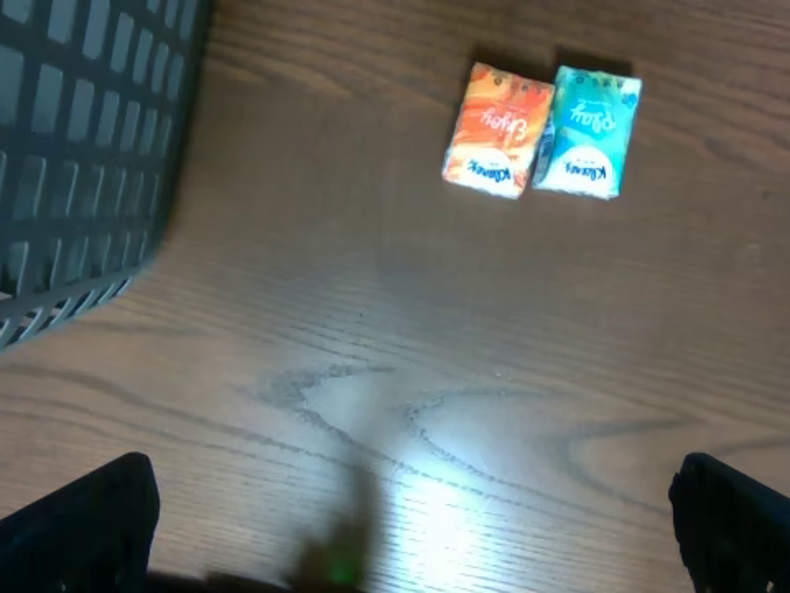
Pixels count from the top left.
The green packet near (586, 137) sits 32.8 cm from the camera.
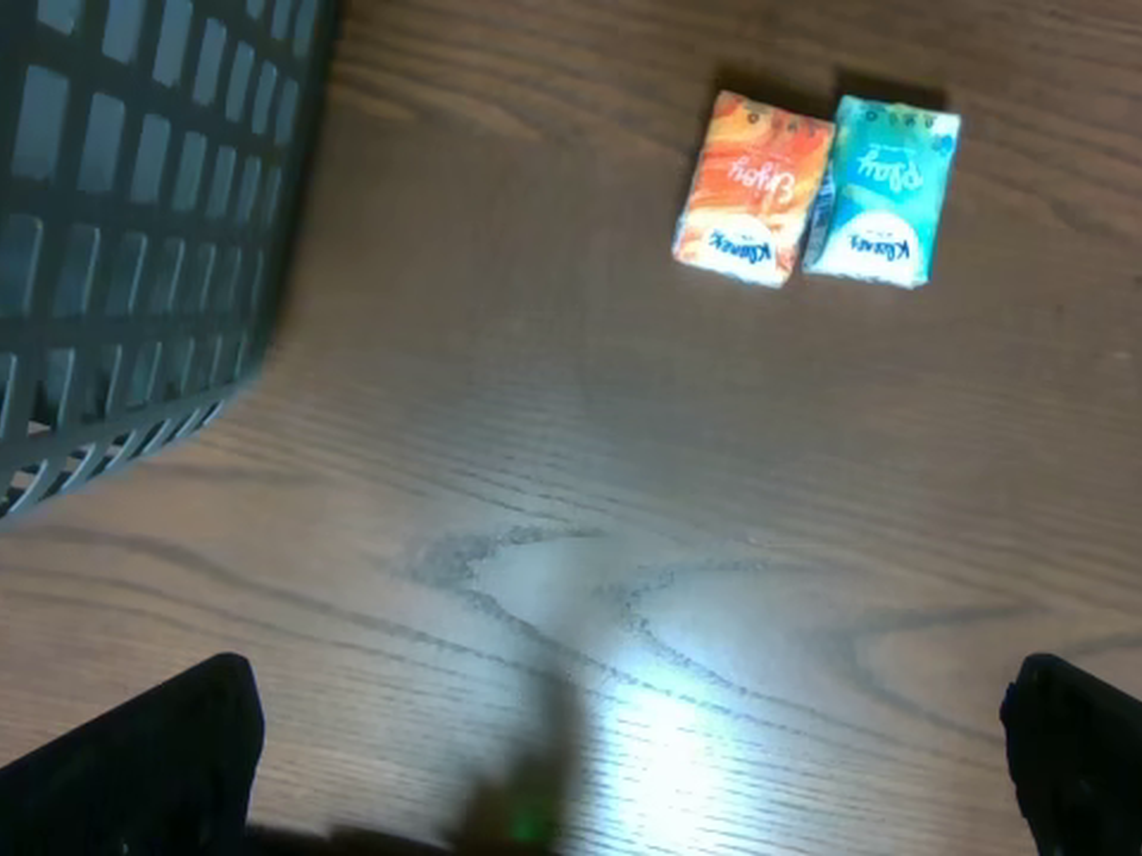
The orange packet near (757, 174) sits 33.5 cm from the camera.
